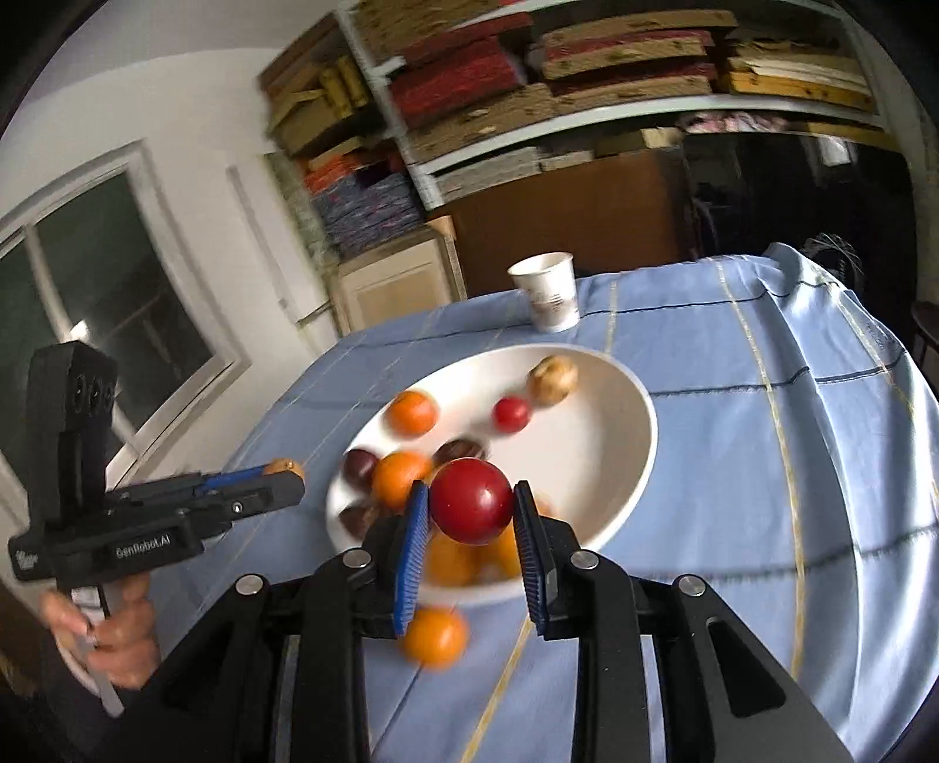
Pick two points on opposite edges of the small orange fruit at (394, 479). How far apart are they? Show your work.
Actual size ≈ 4.6 cm
Endpoints: (379, 501), (415, 451)
Size in pixels = sqrt((415 - 379)^2 + (501 - 451)^2) = 62 px
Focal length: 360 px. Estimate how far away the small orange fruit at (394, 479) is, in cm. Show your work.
Distance = focal length * actual size / size in pixels = 360 * 4.6 / 62 = 26.7 cm
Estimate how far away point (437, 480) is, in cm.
12.1
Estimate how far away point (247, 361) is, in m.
1.264
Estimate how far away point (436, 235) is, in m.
1.232
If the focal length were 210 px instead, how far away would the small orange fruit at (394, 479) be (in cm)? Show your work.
Distance = focal length * actual size / size in pixels = 210 * 4.6 / 62 = 15.6 cm
